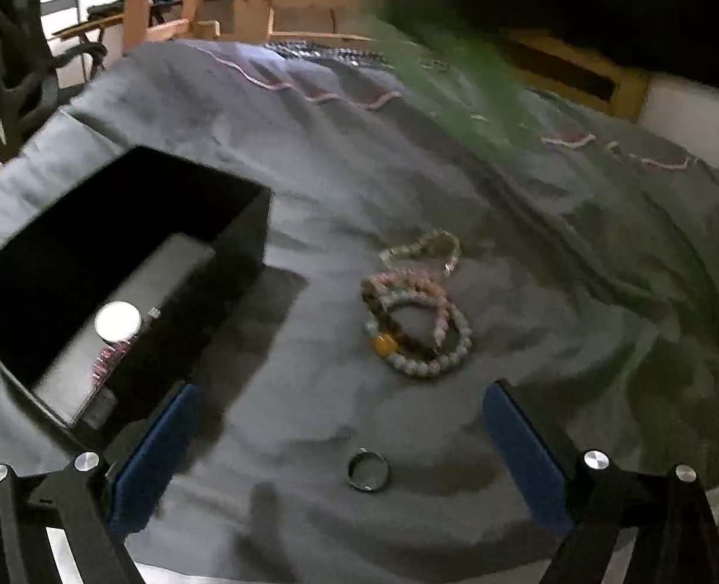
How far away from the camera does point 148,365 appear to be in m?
0.140

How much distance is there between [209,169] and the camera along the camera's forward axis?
0.209 m

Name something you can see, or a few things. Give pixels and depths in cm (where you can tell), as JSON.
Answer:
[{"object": "office chair", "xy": [12, 55]}, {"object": "black open box", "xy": [112, 261], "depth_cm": 21.1}, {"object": "dark ring", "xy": [369, 472]}]

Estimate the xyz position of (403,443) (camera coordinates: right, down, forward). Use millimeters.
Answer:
(22, 76, 172)

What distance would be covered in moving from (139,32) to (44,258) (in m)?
0.623

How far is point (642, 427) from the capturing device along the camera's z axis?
171 millimetres

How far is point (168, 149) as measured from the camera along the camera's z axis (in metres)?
0.278

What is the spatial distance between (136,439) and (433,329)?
18.6 cm

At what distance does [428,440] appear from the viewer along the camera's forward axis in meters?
0.175

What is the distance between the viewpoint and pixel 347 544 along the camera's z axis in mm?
128

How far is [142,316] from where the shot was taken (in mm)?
197

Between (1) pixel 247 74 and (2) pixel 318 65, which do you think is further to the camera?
(2) pixel 318 65

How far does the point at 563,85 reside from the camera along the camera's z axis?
0.779 meters

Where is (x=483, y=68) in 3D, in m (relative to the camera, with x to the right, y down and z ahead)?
(0.032, -0.057, 0.077)

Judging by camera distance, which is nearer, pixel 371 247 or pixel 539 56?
pixel 371 247

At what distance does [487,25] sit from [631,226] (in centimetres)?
38.1

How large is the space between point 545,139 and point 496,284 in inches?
13.48

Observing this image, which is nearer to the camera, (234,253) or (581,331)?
(234,253)
